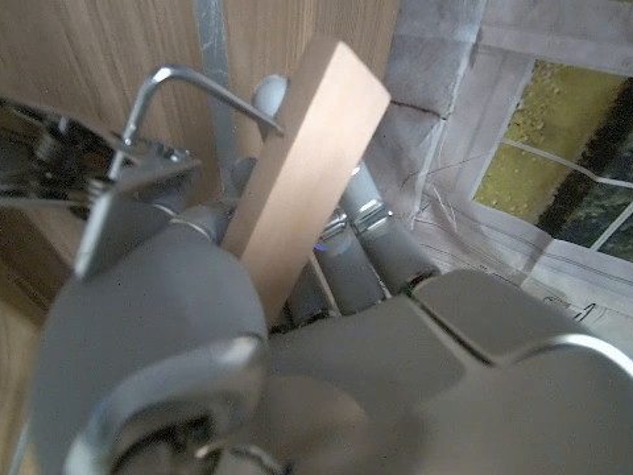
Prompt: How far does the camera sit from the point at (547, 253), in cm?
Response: Approx. 37.9 cm

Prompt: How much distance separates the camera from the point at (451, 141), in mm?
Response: Approx. 388 mm

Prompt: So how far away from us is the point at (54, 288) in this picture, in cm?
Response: Approx. 13.8 cm

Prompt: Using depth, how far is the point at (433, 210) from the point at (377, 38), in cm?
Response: Approx. 23.1 cm

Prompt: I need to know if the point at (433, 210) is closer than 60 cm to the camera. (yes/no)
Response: Yes

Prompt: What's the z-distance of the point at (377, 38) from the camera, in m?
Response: Approx. 0.330 m

